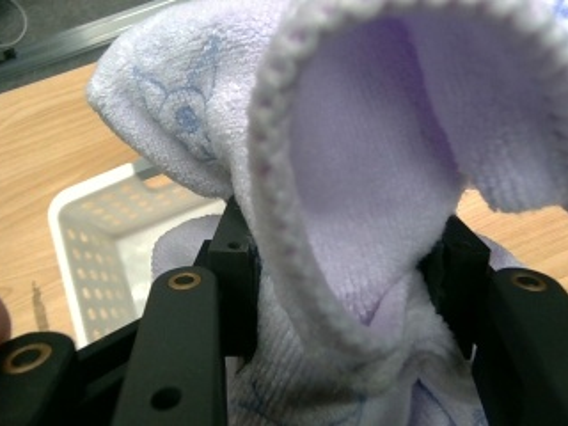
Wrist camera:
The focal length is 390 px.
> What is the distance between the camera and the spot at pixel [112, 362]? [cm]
7.0 centimeters.
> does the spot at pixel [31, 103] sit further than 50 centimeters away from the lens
No.
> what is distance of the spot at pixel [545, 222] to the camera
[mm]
343 millimeters.
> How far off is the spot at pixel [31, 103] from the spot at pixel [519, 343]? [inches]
17.9 inches.
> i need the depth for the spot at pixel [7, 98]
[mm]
389 millimeters.
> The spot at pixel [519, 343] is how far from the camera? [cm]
6.0 centimeters.
